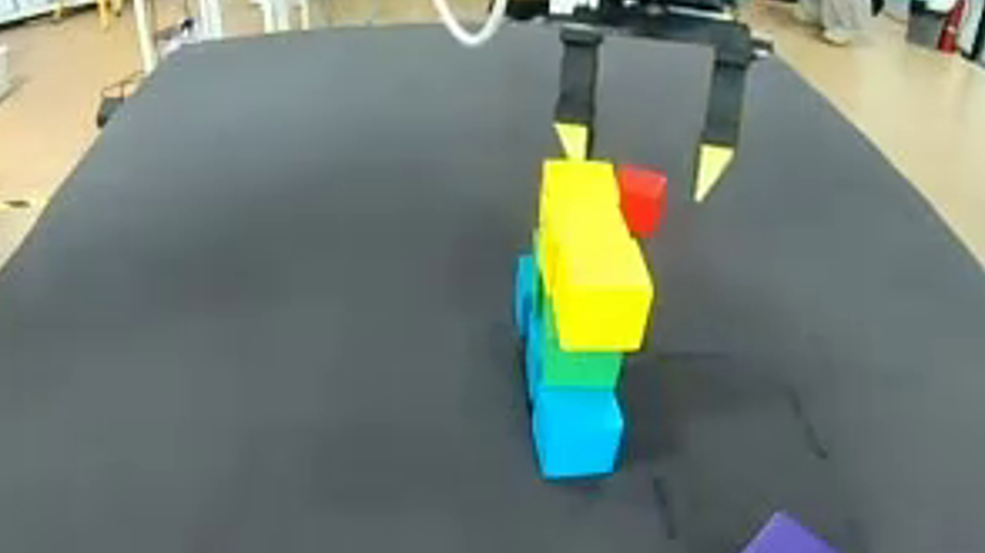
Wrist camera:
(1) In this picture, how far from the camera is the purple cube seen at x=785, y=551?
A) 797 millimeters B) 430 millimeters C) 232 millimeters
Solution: C) 232 millimeters
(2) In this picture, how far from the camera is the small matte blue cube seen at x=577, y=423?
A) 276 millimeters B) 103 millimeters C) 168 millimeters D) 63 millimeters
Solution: A) 276 millimeters
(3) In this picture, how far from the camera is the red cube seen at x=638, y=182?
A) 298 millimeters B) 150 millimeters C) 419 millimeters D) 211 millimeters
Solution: C) 419 millimeters
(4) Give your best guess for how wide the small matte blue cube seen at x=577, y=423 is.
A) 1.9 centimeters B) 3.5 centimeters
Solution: B) 3.5 centimeters
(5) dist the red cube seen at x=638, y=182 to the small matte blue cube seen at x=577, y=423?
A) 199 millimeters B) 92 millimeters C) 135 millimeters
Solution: A) 199 millimeters
